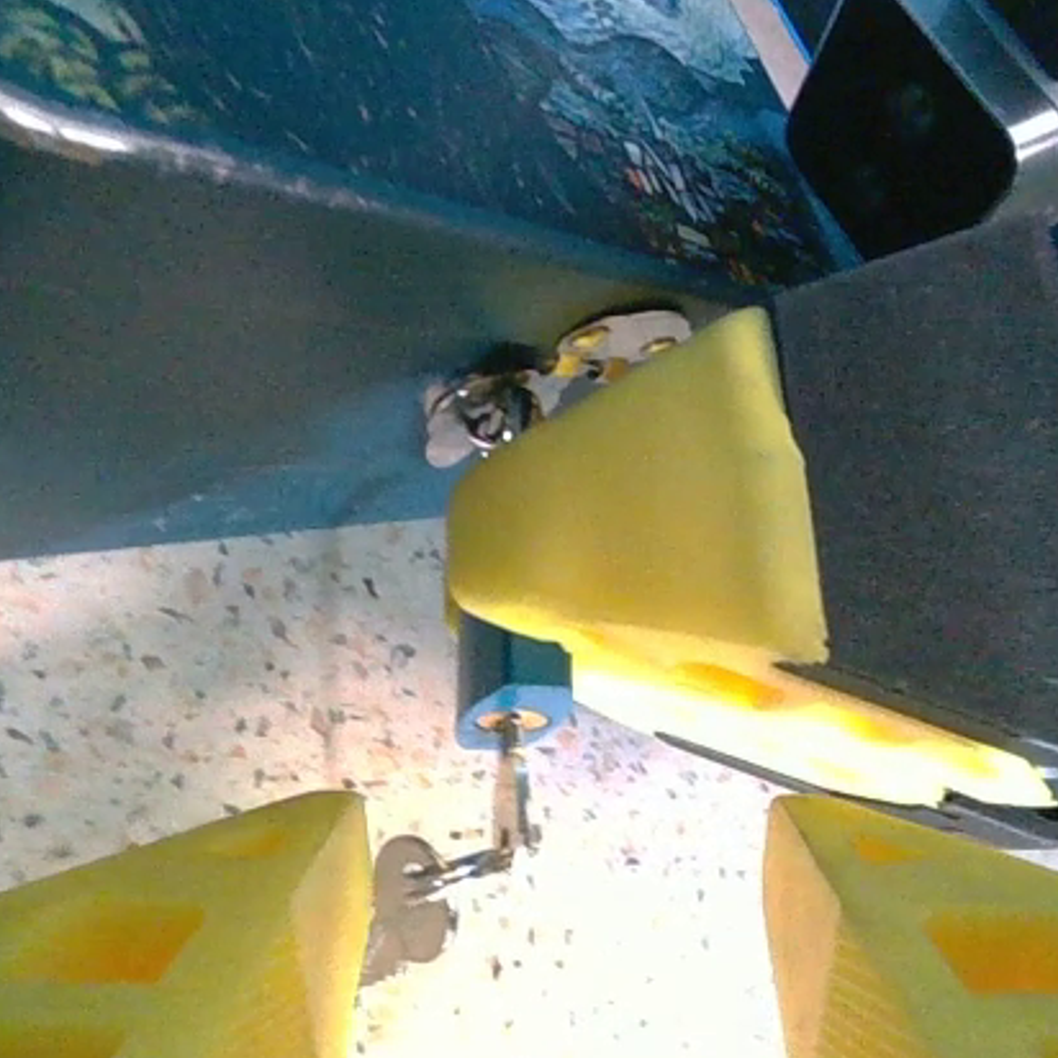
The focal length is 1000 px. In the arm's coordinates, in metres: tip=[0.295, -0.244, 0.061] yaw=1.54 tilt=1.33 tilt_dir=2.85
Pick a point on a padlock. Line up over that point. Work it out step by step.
Padlock: pixel (512, 684)
Spot straight below the gripper: (254, 959)
Error right in the image ≈ -0.001 m
Error up in the image ≈ 0.021 m
Image right, in the arm's axes = (cos(yaw), sin(yaw)) = (cos(1.54), sin(1.54)) = (0.031, 1.000)
Image up, in the arm's axes = (-sin(yaw), cos(yaw)) = (-1.000, 0.031)
Move = error right × image right + error up × image up = -0.001 × (0.031, 1.000) + 0.021 × (-1.000, 0.031) = (-0.021, 0.000) m
Goal = tip + move = (0.295, -0.244) + (-0.021, 0.000) = (0.274, -0.244) m
Distance to move = √((-0.021)² + 0.000²) = 0.021 m
Already lined up (within 0.02 m)? 0.021 ≥ 0.02, so no
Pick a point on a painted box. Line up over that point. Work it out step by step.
Painted box: pixel (116, 353)
Spot straight below the gripper: (254, 959)
Error right in the image ≈ -0.054 m
Error up in the image ≈ 0.026 m
Image right, in the arm's axes = (cos(yaw), sin(yaw)) = (cos(1.54), sin(1.54)) = (0.031, 1.000)
Image up, in the arm's axes = (-sin(yaw), cos(yaw)) = (-1.000, 0.031)
Move = error right × image right + error up × image up = -0.054 × (0.031, 1.000) + 0.026 × (-1.000, 0.031) = (-0.028, -0.053) m
Goal = tip + move = (0.295, -0.244) + (-0.028, -0.053) = (0.267, -0.297) m
Distance to move = √((-0.028)² + (-0.053)²) = 0.060 m
Already lined up (within 0.02 m)? 0.060 ≥ 0.02, so no
